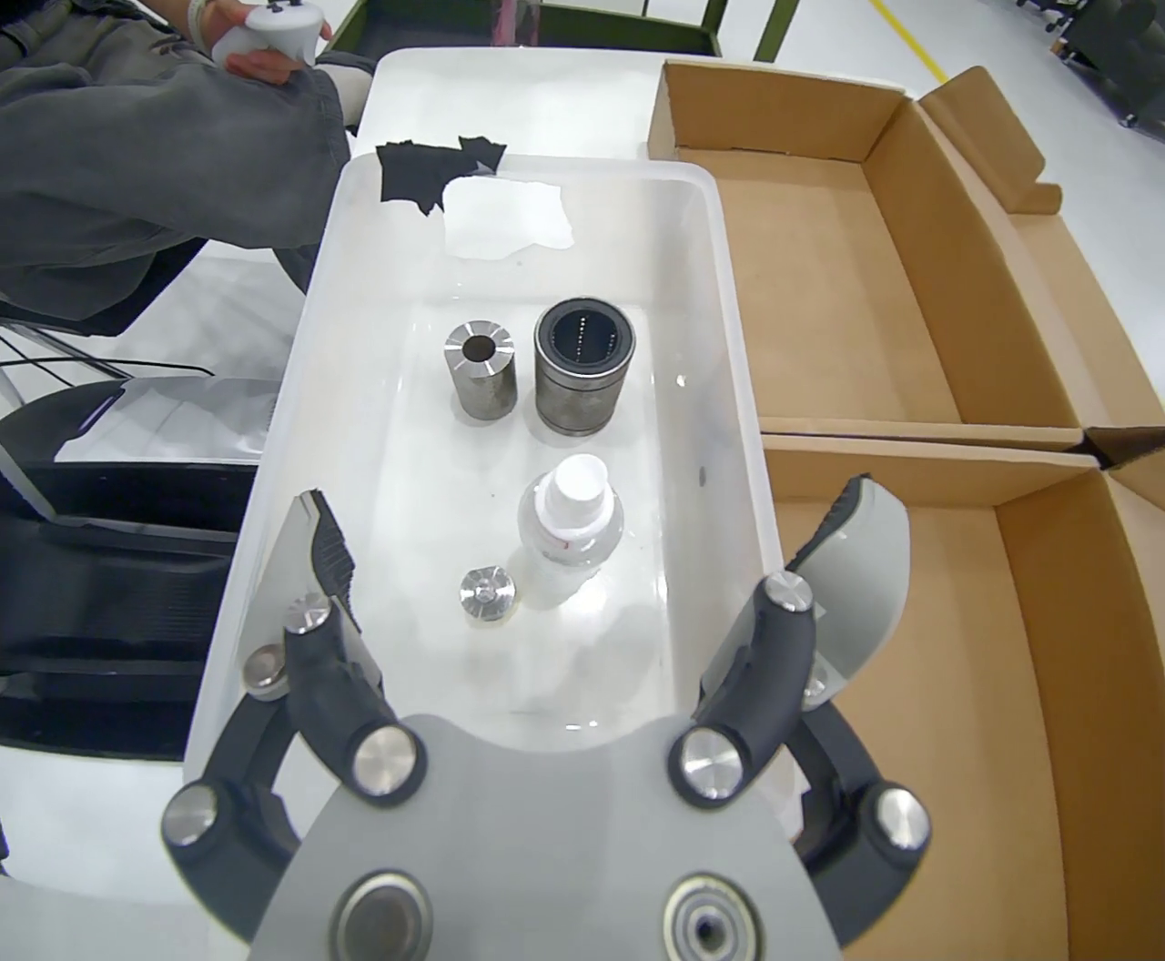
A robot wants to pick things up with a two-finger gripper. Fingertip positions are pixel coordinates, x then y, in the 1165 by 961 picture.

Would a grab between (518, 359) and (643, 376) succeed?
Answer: Yes

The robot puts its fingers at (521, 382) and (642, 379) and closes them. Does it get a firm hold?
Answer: Yes

